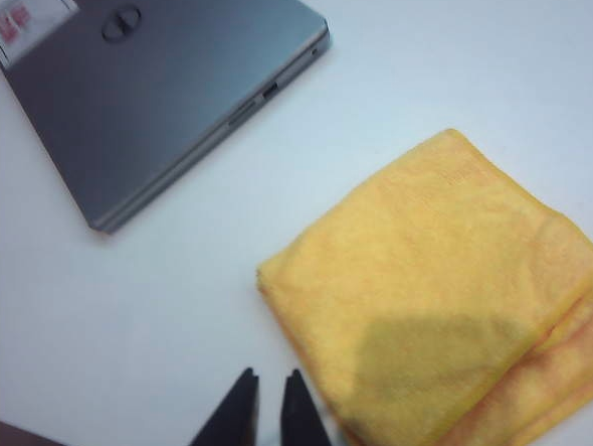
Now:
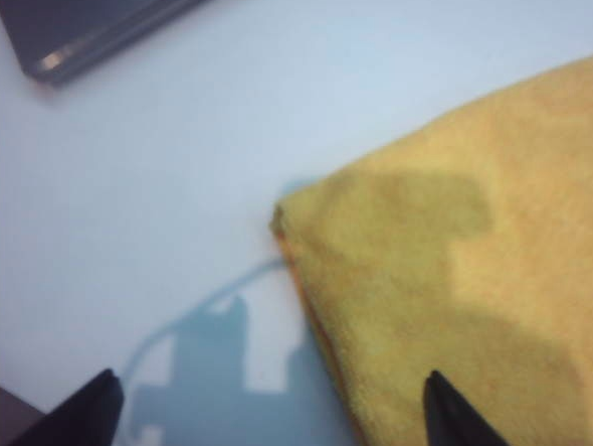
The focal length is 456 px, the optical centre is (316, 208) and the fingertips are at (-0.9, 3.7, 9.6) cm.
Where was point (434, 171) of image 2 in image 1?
[351, 225]
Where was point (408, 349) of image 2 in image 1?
[351, 340]
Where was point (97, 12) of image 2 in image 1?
[134, 180]
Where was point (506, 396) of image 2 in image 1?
[417, 355]
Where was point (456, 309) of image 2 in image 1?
[378, 307]
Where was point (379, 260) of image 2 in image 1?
[324, 286]
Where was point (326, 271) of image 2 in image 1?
[291, 301]
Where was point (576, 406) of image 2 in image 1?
[461, 349]
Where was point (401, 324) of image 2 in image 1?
[344, 325]
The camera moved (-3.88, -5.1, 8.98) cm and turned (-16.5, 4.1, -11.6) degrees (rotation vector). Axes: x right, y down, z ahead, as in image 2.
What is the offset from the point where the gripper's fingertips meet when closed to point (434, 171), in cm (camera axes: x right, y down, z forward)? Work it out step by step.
Match in image 1: (351, 225)
Lens distortion: small
With the camera's turn undone = (351, 225) rotated by (16.5, -4.1, 11.6) degrees = (328, 96)
Shift in x = 328 − 434 = -106 px
Pixels from centre = 328 − 316 = 12 px
Depth = (focal length × move right − pixels from centre × move ahead) / shift = (456 × (-3.88) − 12 × 8.98) / (-106) = (-1769.28 − 107.76) / (-106) = -1877.04 / (-106) = 17.7 cm
Right of the camera = (x − centre x) × depth / focal length = (434 − 316) × 17.7 / 456 = 4.6 cm
Down from the camera = (y − centre y) × depth / focal length = (171 − 208) × 17.7 / 456 = -1.4 cm
From the fingertips = (right, down, depth) − fingertips = (4.6, -1.4, 17.7) − (-0.9, 3.7, 9.6) = (5.5, -5.1, 8.1) cm
Between the fingers? no
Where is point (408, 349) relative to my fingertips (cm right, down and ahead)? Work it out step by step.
Match in image 1: (351, 340)
Lens distortion: small
With the camera's turn undone = (351, 340) rotated by (16.5, -4.1, 11.6) degrees = (304, 207)
Shift in y = 207 − 349 = -142 px
Pixels from centre = 207 − 208 = -1 px
Depth = (focal length × move down − pixels from centre × move ahead) / shift = (456 × (-5.1) − (-1) × 8.98) / (-142) = (-2325.6 − (-8.98)) / (-142) = -2316.62 / (-142) = 16.3 cm
Right of the camera = (x − centre x) × depth / focal length = (408 − 316) × 16.3 / 456 = 3.3 cm
Down from the camera = (y − centre y) × depth / focal length = (349 − 208) × 16.3 / 456 = 5.0 cm
From the fingertips = (right, down, depth) − fingertips = (3.3, 5.0, 16.3) − (-0.9, 3.7, 9.6) = (4.2, 1.3, 6.7) cm
Between the fingers? no
